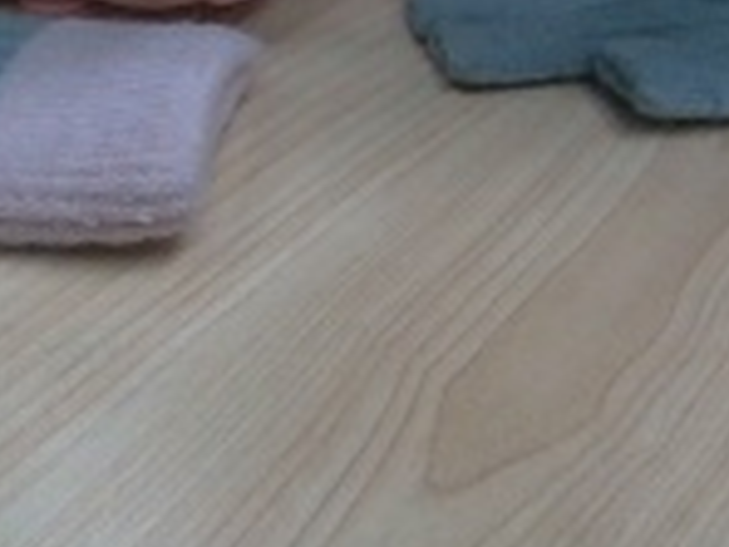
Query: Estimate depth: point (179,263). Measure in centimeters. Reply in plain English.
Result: The photo places point (179,263) at a depth of 20.8 centimeters.
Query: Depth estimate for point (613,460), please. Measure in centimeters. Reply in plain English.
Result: Point (613,460) appears at a camera distance of 17.7 centimeters.
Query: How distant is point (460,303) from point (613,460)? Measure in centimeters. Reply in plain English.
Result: Point (613,460) and point (460,303) sit about 4.3 centimeters from each other.
